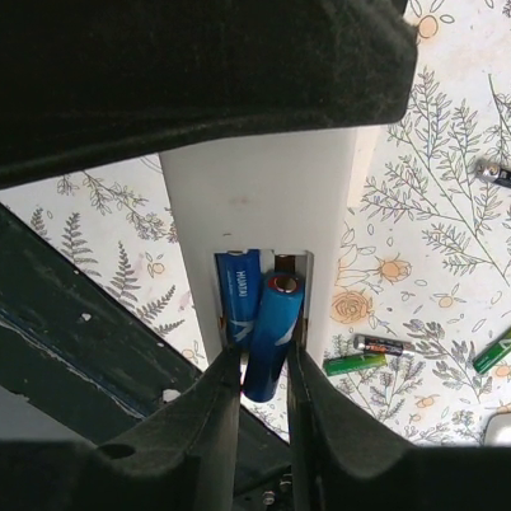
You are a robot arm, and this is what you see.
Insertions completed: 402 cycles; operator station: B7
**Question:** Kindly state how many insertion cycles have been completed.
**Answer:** 402 cycles

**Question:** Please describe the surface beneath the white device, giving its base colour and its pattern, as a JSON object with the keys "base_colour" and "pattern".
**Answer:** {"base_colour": "white", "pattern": "flowers and leafy sprigs"}

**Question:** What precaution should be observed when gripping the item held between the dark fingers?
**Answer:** Grip gently; avoid crushing or puncturing it.

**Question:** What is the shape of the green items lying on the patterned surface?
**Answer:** Cylindrical

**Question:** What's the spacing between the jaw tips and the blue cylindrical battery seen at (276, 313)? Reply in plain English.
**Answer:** 3.1 centimeters away.

